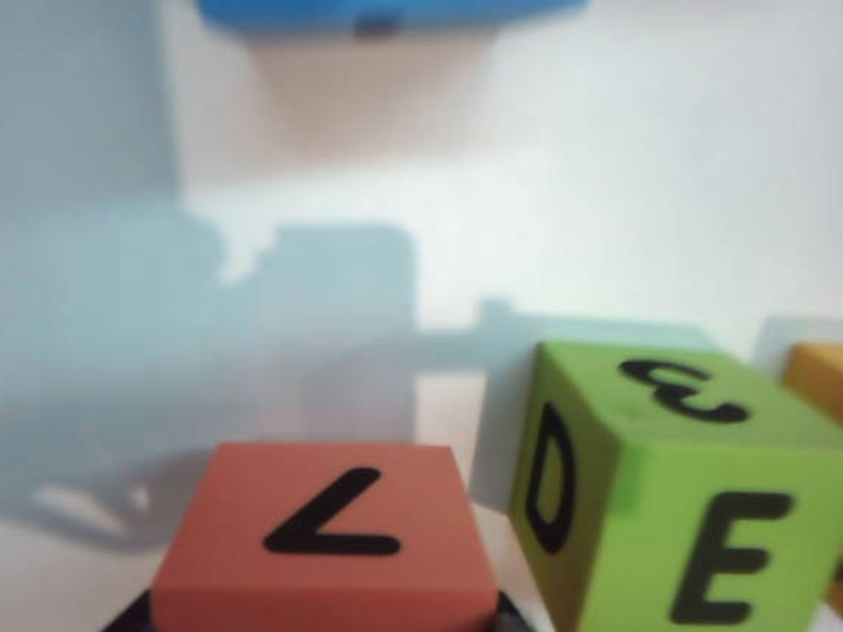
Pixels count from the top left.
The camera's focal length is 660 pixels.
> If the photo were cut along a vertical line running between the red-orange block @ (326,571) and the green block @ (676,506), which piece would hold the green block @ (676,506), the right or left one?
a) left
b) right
b
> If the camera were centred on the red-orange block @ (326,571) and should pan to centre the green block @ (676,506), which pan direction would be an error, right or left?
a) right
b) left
b
